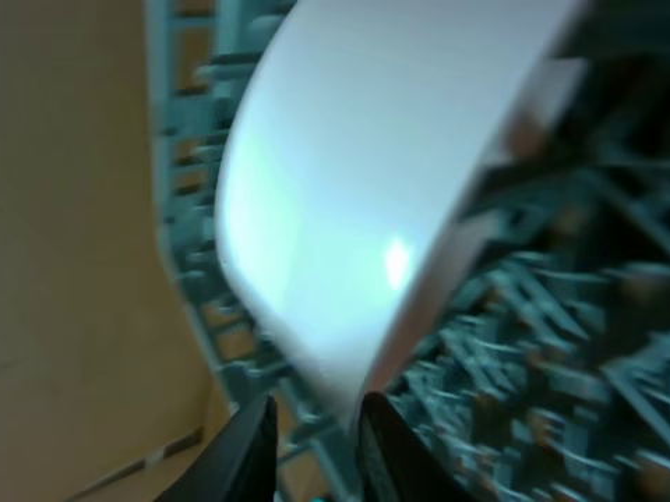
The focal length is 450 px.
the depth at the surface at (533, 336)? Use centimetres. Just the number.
20.5
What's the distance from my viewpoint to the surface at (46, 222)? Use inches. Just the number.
15.8
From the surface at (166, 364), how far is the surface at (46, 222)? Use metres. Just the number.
0.399
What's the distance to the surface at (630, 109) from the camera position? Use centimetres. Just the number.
15.1
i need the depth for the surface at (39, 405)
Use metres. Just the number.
0.616
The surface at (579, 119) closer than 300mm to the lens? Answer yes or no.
yes
